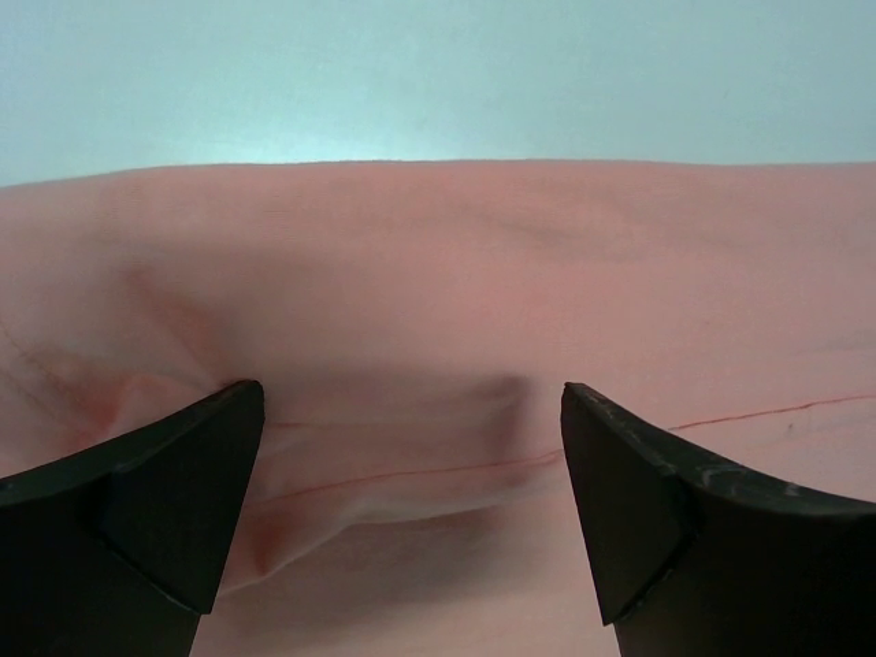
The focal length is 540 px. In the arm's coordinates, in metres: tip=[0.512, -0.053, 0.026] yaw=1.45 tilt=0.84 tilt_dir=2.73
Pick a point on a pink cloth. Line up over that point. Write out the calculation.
Pink cloth: pixel (438, 274)
Where the gripper would land: (403, 390)
Error right in the picture ≈ 0.011 m
Error up in the picture ≈ 0.033 m
Picture right, in the arm's axes = (cos(yaw), sin(yaw)) = (cos(1.45), sin(1.45)) = (0.121, 0.993)
Picture up, in the arm's axes = (-sin(yaw), cos(yaw)) = (-0.993, 0.121)
Move = error right × picture right + error up × picture up = 0.011 × (0.121, 0.993) + 0.033 × (-0.993, 0.121) = (-0.031, 0.015) m
Goal = tip + move = (0.512, -0.053) + (-0.031, 0.015) = (0.481, -0.038) m
Length of the move = √((-0.031)² + 0.015²) = 0.034 m
Lined up already (within 0.02 m)? 0.034 ≥ 0.02, so no
